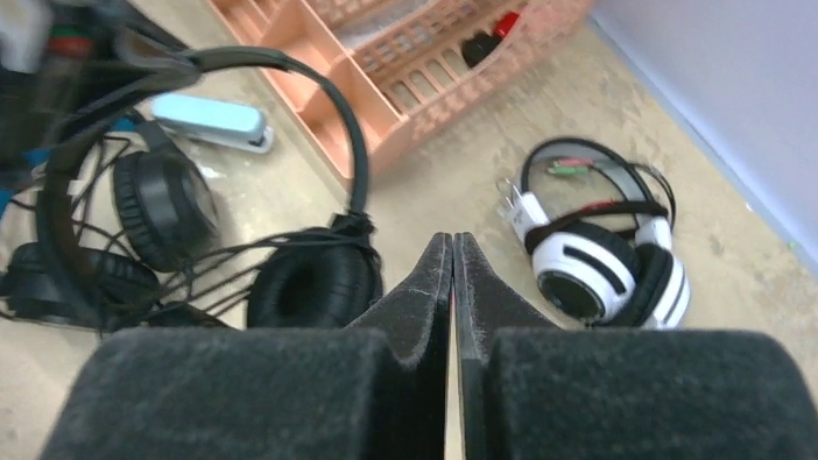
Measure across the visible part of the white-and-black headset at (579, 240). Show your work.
True size ~ 14.5 cm
Endpoints: (527, 252), (669, 221)
Apparent size = sqrt((669 - 527)**2 + (252 - 221)**2) = 145 px
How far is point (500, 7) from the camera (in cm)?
58.8
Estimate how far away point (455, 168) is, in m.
0.531
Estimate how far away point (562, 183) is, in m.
0.544
